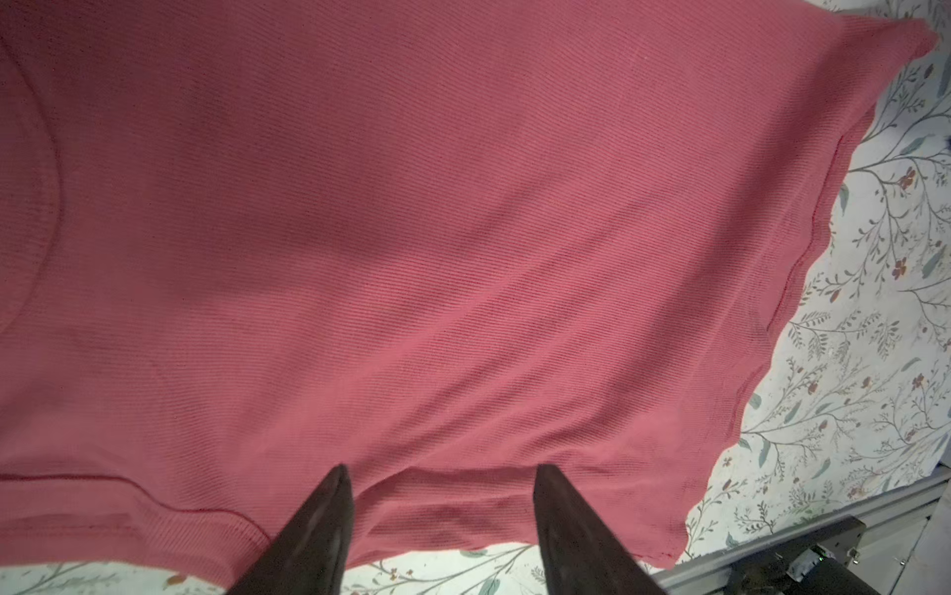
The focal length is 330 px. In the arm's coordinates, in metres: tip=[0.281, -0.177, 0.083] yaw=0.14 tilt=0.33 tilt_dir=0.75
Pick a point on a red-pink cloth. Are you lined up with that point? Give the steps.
Red-pink cloth: at (434, 242)
Where the gripper would land: (402, 358)
Offset right in the picture ~ 0.017 m
Offset up in the picture ~ 0.054 m
Picture right, in the arm's axes = (cos(yaw), sin(yaw)) = (cos(0.14), sin(0.14)) = (0.990, 0.140)
Picture up, in the arm's axes = (-sin(yaw), cos(yaw)) = (-0.140, 0.990)
Move = offset right * picture right + offset up * picture up = 0.017 * (0.990, 0.140) + 0.054 * (-0.140, 0.990) = (0.009, 0.056) m
New position = tip + move = (0.281, -0.177) + (0.009, 0.056) = (0.290, -0.121) m
Length of the move = sqrt(0.009**2 + 0.056**2) = 0.057 m
Lined up (within 0.02 m)? 0.057 >= 0.02, so no
